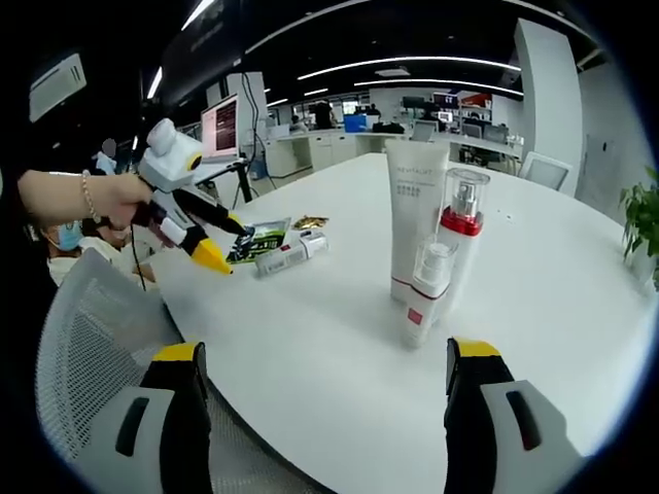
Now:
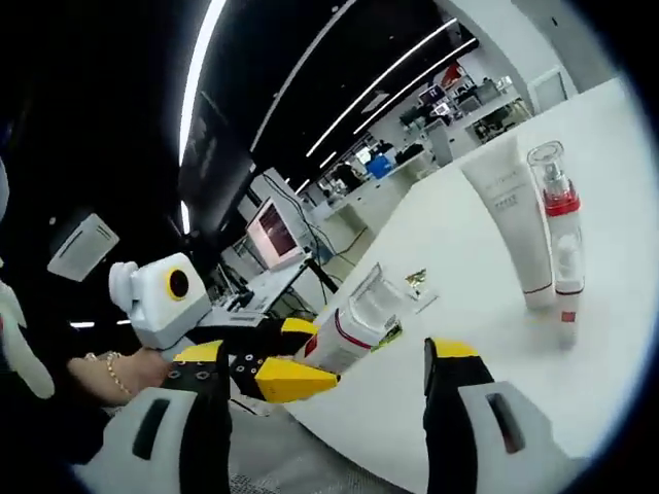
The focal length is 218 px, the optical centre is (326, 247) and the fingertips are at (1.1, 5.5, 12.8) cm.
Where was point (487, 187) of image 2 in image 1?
[399, 169]
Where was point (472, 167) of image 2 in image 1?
[397, 146]
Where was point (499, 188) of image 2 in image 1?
[409, 176]
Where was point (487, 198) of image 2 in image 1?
[395, 177]
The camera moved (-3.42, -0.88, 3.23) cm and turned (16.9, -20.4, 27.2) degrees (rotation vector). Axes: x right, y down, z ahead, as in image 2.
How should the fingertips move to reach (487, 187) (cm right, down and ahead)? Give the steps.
Match in image 1: (399, 169)
Lens distortion: too large to triangulate
Estimated depth ≈ 14.1 cm
Right of the camera ≈ 13.5 cm
Down from the camera ≈ -5.0 cm
Offset = (right, down, depth) − fingertips = (13.5, -5.0, 14.1) − (1.1, 5.5, 12.8) = (12.4, -10.5, 1.3) cm
Between the fingers? no
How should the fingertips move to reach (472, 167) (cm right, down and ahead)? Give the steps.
Match in image 1: (397, 146)
Lens distortion: too large to triangulate
Estimated depth ≈ 14.3 cm
Right of the camera ≈ 12.1 cm
Down from the camera ≈ -6.7 cm
Offset = (right, down, depth) − fingertips = (12.1, -6.7, 14.3) − (1.1, 5.5, 12.8) = (11.0, -12.2, 1.5) cm
Between the fingers? no
